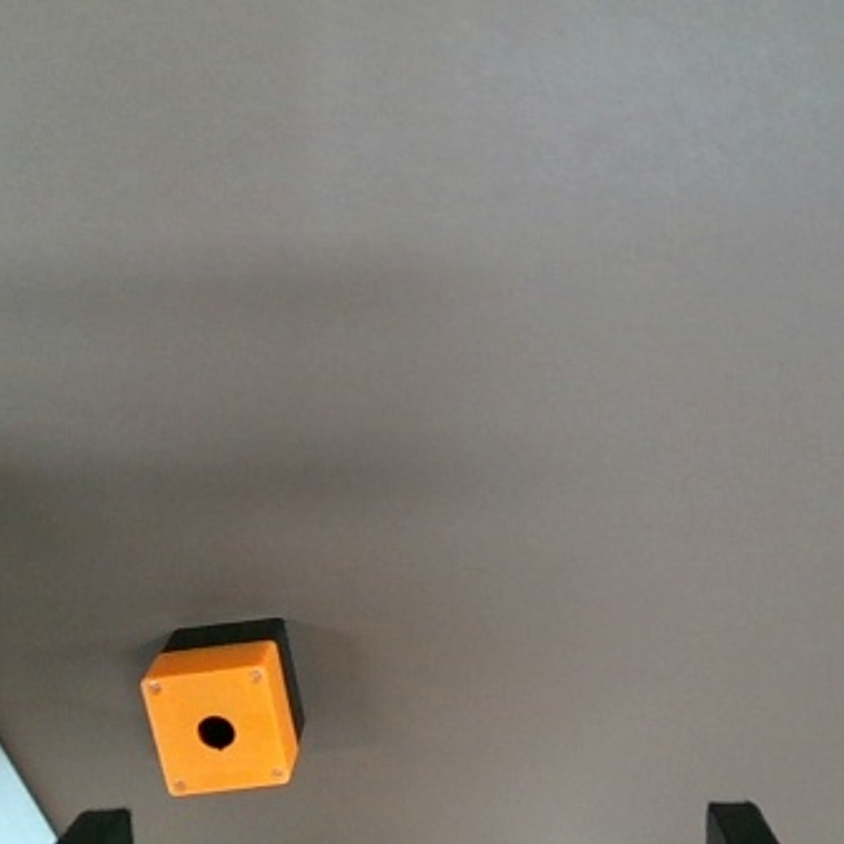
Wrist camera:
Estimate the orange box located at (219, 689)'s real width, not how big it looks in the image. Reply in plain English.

From the image, the width of the orange box located at (219, 689) is estimated at 8.4 cm.

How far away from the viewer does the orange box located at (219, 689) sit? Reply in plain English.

The orange box located at (219, 689) sits 55.1 cm from the camera.

